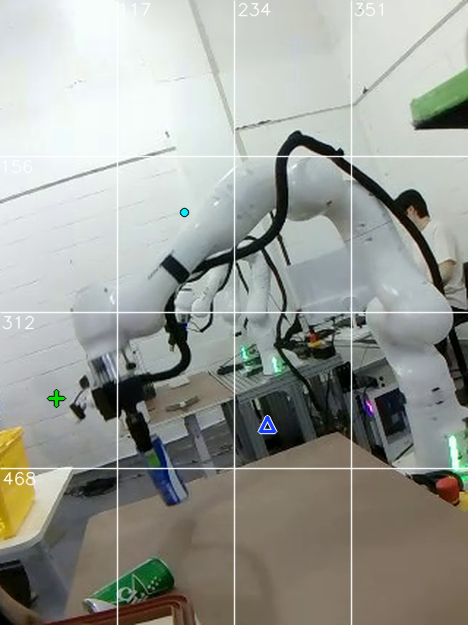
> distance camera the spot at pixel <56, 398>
365 cm.
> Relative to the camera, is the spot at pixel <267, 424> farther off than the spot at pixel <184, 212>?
No.
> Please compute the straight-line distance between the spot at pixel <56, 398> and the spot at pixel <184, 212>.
164 cm.
